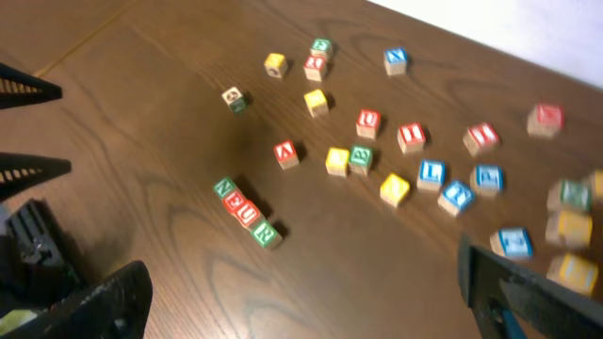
In normalised coordinates running from -1 at the left edge to +1 at the right edge, is the cube seen at (457, 197)'s horizontal coordinate positive or negative?
A. positive
B. negative
Answer: A
If a robot that mixes up left and right were told to grab the one on the right in this view, which of the green block seen at (224, 186) or the cube seen at (457, 197) would it grab?
A. the cube
B. the green block
Answer: B
